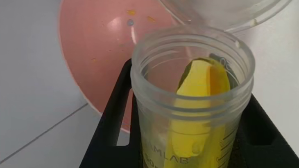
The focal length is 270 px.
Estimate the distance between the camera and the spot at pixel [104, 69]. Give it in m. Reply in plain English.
The photo places the spot at pixel [104, 69] at a depth of 0.287 m.
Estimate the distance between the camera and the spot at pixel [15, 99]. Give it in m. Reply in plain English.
The photo places the spot at pixel [15, 99] at a depth of 0.326 m.
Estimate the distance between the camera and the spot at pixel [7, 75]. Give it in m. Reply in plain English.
The photo places the spot at pixel [7, 75] at a depth of 0.302 m.
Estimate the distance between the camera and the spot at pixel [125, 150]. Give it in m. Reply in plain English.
The photo places the spot at pixel [125, 150] at a depth of 0.077 m.
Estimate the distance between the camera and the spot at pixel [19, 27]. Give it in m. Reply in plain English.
The photo places the spot at pixel [19, 27] at a depth of 0.289 m.
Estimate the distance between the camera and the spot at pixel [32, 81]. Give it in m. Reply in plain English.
The photo places the spot at pixel [32, 81] at a depth of 0.334 m.
